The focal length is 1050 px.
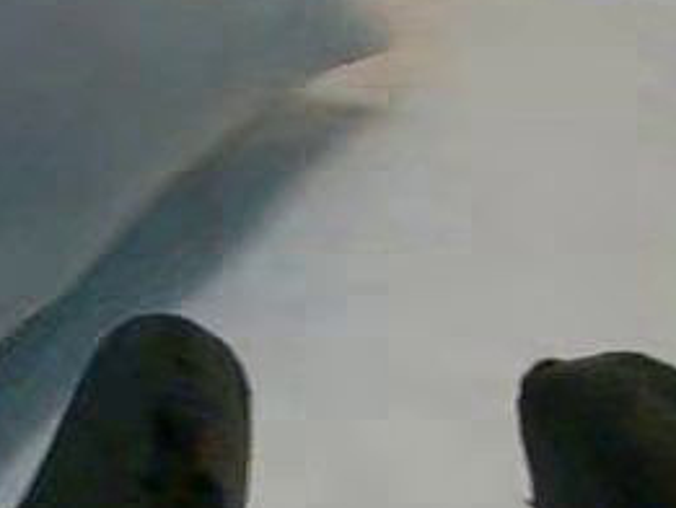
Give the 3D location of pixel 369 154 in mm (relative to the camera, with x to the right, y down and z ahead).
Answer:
(13, -41, 444)

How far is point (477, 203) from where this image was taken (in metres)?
0.411

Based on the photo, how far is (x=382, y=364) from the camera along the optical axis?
34.3 centimetres

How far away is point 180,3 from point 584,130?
183 millimetres

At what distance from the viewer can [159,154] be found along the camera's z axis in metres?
0.366

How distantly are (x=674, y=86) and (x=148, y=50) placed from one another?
245 millimetres

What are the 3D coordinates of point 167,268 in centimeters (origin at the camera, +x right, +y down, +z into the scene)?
(-6.4, 0.6, 38.8)

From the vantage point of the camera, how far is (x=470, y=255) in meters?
0.387

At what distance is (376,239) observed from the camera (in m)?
0.397

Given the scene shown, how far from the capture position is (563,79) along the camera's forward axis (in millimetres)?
483

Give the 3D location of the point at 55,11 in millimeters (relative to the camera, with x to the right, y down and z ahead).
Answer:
(-86, -73, 318)

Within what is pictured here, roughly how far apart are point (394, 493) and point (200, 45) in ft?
0.577

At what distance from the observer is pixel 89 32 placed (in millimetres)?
329

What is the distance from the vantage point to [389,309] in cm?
36.4

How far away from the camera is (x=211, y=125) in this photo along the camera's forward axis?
1.279 feet

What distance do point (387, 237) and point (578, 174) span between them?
0.085 metres

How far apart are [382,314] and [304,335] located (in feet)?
0.093
